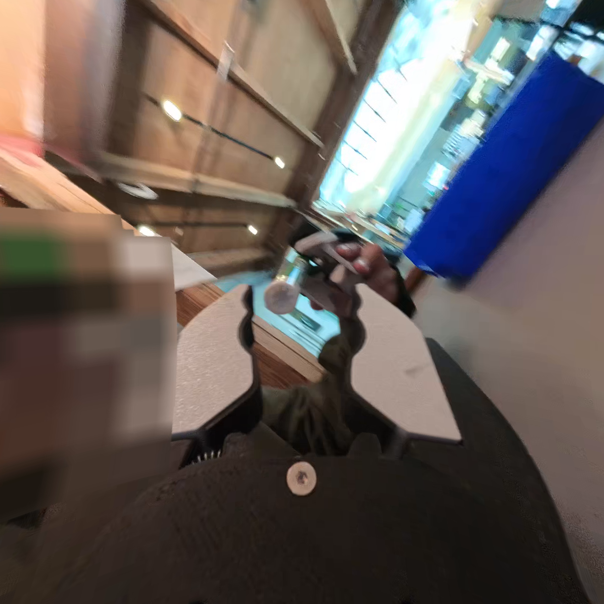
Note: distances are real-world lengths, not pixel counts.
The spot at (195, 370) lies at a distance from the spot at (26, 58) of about 2.20 meters.
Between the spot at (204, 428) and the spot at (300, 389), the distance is 0.43 meters.
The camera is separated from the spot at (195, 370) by 0.08 meters.
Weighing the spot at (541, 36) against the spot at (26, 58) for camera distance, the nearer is the spot at (26, 58).
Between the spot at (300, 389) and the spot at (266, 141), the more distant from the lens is the spot at (266, 141).
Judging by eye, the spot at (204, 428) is 0.06 meters from the camera.
